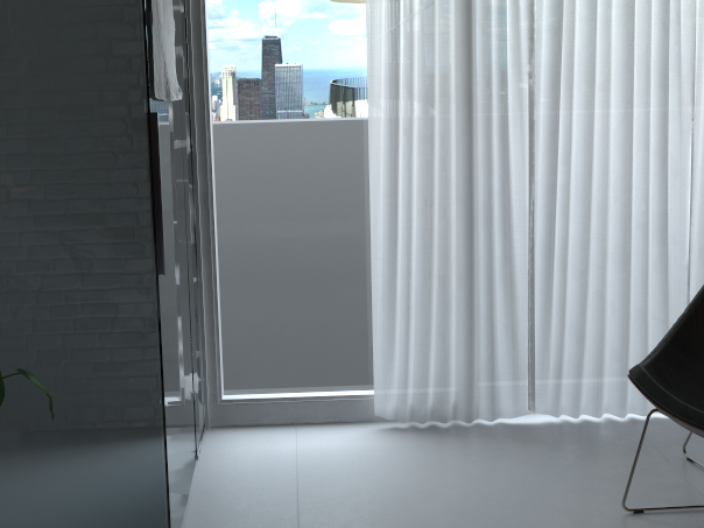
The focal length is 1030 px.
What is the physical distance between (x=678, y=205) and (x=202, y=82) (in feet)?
6.13

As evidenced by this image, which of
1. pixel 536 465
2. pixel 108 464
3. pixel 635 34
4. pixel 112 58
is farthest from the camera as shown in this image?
pixel 635 34

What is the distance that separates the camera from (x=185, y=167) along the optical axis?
3.62 meters

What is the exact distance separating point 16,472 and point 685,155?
8.66 ft

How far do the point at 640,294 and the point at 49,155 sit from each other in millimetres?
2367

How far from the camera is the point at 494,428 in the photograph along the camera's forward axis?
4.01 m

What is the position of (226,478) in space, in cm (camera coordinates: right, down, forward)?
(-43, 74, 354)

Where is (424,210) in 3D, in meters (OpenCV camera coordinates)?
(0.27, -0.20, 3.89)

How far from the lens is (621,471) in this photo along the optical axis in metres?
3.56

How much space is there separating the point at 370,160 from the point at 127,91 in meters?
1.36

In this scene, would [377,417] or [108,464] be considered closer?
[108,464]

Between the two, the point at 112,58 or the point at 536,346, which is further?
the point at 536,346

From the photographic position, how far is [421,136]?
3.87 m

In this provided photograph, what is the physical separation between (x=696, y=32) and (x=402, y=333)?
1.57 m

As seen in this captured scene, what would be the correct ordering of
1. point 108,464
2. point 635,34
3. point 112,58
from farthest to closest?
point 635,34 → point 108,464 → point 112,58

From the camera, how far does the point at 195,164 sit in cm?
387

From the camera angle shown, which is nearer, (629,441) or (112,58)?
(112,58)

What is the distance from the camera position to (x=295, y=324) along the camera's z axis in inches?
161

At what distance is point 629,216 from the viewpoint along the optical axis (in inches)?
154

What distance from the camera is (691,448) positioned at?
377 centimetres

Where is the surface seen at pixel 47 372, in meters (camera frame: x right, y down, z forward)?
(-0.83, 0.29, 2.77)

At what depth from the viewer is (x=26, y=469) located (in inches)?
111

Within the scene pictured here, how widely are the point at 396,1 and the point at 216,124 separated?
0.83 metres
